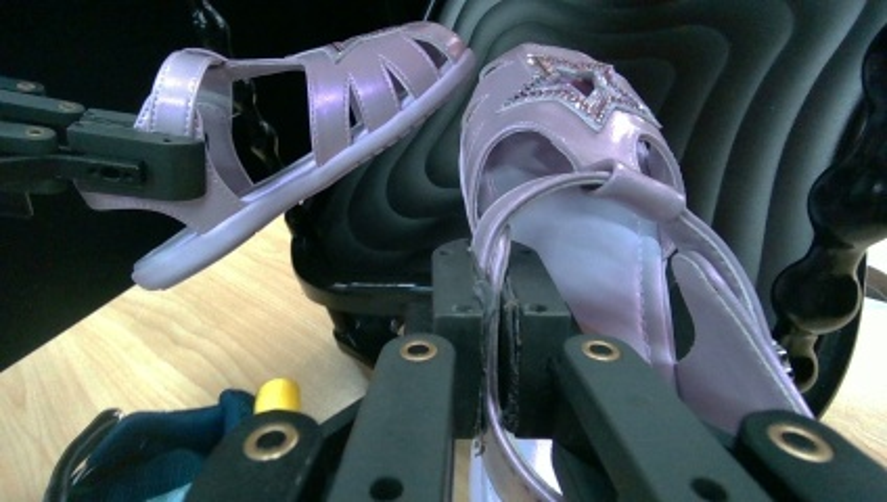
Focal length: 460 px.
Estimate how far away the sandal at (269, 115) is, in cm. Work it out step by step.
True size ≈ 6.2 cm
Edge pixels: (233, 61), (319, 190)
Apparent size = √((319 - 233)² + (190 - 61)²) = 155 px
Distance = focal length × true size / apparent size = 460 × 6.2 / 155 = 18.4 cm
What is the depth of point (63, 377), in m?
0.38
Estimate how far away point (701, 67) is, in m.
0.22
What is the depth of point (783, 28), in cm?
21.1
